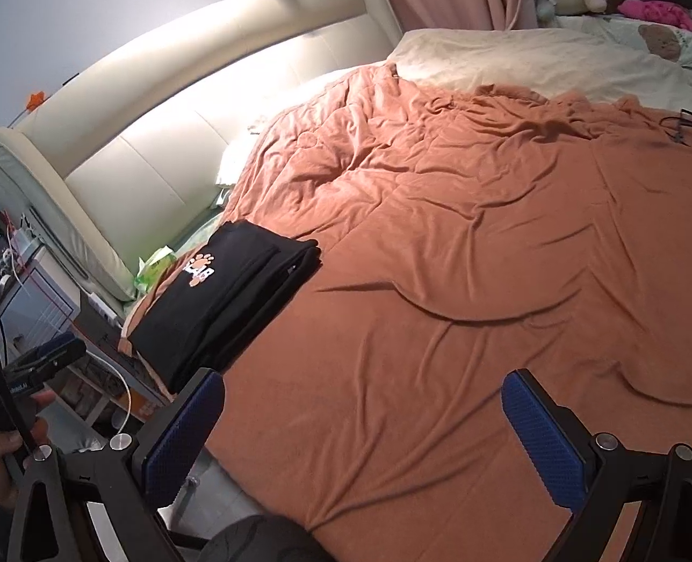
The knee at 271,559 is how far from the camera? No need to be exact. 21cm
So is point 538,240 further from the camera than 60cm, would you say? no
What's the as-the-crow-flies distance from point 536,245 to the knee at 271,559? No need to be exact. 44cm
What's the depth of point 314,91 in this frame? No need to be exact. 106cm
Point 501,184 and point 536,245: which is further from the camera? point 501,184
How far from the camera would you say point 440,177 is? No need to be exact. 58cm
